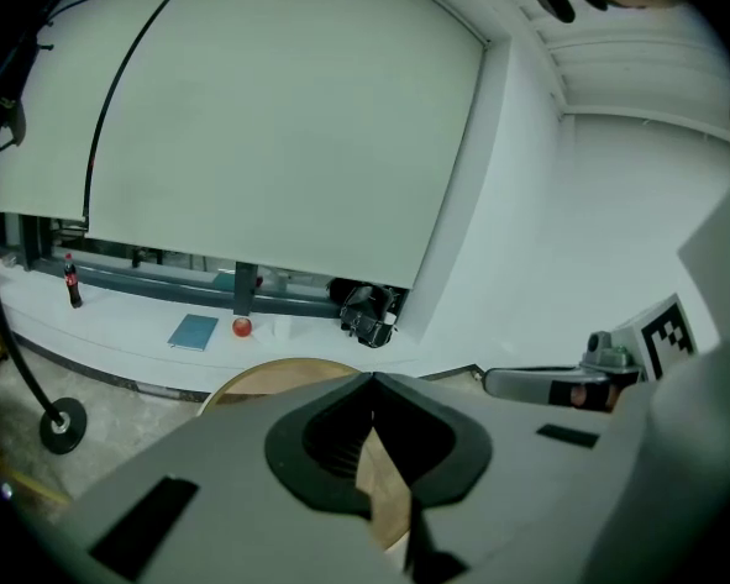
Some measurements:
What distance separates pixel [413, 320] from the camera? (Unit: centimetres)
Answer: Its depth is about 109.2 centimeters.
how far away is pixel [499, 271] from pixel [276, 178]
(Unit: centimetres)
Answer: Just about 135.1 centimeters.
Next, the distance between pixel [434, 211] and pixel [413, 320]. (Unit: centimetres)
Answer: They're about 63.8 centimeters apart.
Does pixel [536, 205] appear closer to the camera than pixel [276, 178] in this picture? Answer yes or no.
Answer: No
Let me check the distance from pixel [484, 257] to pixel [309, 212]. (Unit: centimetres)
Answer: That's roughly 95.3 centimeters.
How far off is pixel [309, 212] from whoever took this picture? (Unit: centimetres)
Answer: Around 70.9 centimeters.
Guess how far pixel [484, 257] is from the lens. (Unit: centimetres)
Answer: 94.5 centimeters or so.
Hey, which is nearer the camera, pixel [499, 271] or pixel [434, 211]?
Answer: Pixel [434, 211] is closest.
